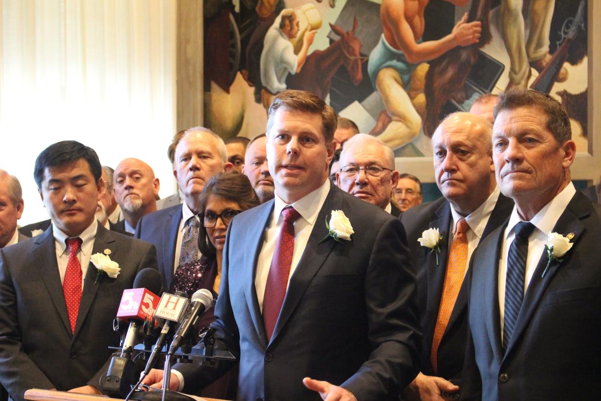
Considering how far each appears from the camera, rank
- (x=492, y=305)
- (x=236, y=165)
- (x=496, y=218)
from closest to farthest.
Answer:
(x=492, y=305) < (x=496, y=218) < (x=236, y=165)

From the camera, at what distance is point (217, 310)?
10.8 feet

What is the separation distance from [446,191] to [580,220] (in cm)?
87

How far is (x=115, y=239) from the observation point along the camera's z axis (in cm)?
391

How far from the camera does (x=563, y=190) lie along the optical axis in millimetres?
3033

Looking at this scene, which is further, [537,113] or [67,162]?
[67,162]

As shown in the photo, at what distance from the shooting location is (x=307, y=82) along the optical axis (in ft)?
29.3

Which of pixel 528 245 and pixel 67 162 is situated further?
pixel 67 162

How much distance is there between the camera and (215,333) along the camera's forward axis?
3123 mm

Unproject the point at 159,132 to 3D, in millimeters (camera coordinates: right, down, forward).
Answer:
(-1648, -791, 8805)

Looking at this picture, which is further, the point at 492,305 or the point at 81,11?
the point at 81,11

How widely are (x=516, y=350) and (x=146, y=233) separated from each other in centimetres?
272

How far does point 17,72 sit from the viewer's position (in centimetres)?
813

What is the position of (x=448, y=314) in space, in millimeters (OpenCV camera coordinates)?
(682, 524, 3451)

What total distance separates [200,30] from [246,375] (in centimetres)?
665

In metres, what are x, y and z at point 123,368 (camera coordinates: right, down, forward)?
(-0.60, 0.57, 2.54)

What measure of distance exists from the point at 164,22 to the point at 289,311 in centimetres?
670

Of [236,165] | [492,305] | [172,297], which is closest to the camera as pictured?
[172,297]

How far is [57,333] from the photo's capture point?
11.9ft

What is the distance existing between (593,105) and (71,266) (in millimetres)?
6372

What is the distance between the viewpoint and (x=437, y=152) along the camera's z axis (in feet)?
12.7

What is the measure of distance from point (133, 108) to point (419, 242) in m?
5.79

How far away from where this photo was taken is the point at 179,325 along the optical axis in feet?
8.31
